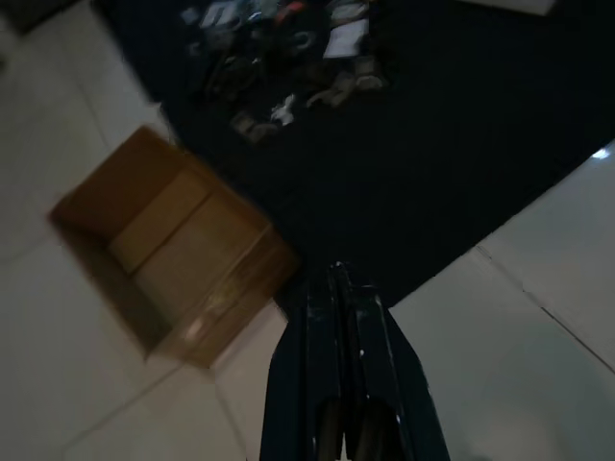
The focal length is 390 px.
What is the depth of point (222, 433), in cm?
69.3
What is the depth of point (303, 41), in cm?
105.6
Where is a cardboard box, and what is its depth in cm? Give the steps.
Pixel: (186, 261)
Endpoints: (92, 174), (244, 325)
Apparent size = sqrt((244 - 92)**2 + (325 - 174)**2) = 214 px
True size ~ 44.3 cm
Distance from the camera = focal length * true size / apparent size = 390 * 44.3 / 214 = 80.7 cm
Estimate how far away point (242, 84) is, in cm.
100.2
